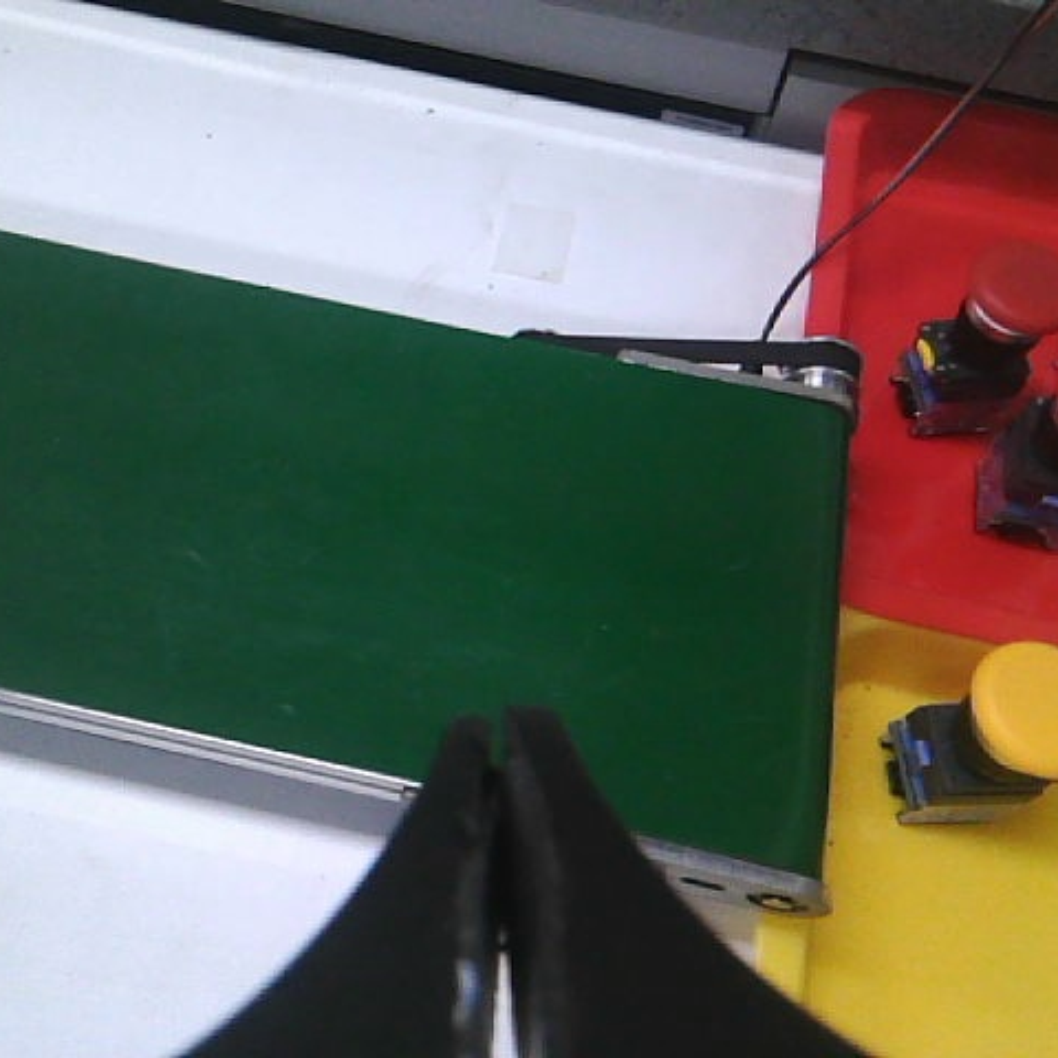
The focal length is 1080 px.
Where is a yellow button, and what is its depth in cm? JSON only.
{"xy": [1041, 710], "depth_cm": 29.4}
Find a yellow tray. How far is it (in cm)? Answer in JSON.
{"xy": [988, 937], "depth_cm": 33.8}
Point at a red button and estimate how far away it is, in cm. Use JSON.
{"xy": [1026, 287], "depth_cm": 36.4}
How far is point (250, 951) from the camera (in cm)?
32.7
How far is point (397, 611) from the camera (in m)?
0.31
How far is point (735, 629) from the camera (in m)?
0.31
